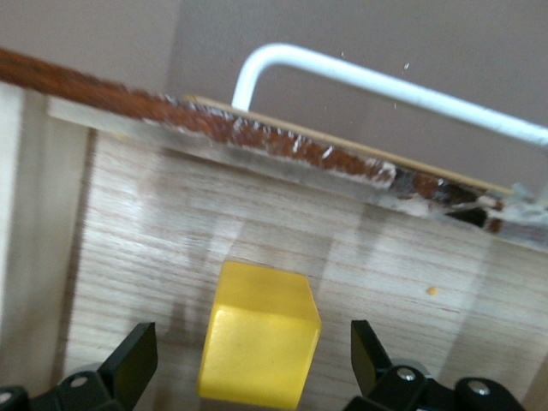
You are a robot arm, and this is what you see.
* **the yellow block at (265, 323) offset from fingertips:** 6 millimeters to the right / 12 millimeters up / 20 millimeters back
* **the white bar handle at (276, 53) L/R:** Right
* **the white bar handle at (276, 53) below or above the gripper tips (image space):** Above
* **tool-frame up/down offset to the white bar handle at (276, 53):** 125 millimeters up
